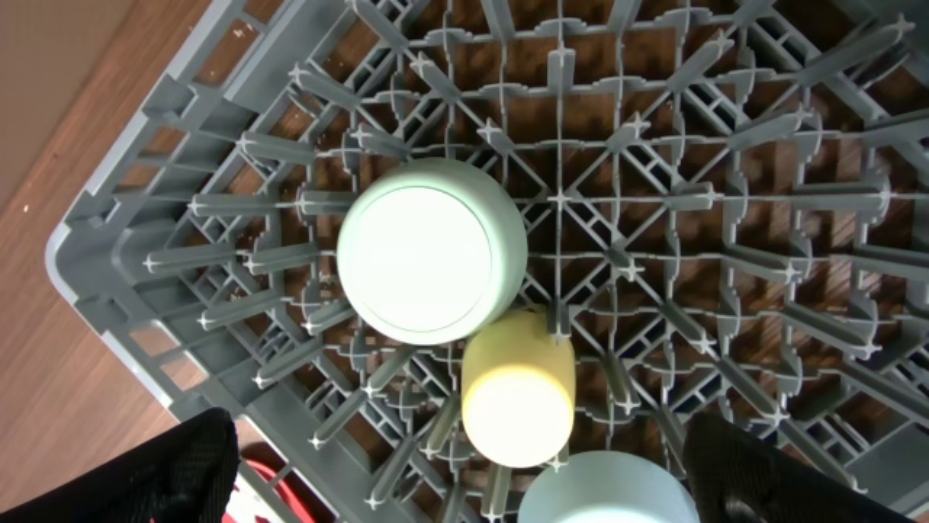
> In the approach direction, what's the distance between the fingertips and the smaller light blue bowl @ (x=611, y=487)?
12.6 centimeters
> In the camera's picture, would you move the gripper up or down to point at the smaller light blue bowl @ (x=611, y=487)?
down
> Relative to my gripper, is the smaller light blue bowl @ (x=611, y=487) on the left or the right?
right
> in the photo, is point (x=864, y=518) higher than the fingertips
no
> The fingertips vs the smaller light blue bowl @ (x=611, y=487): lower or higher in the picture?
higher
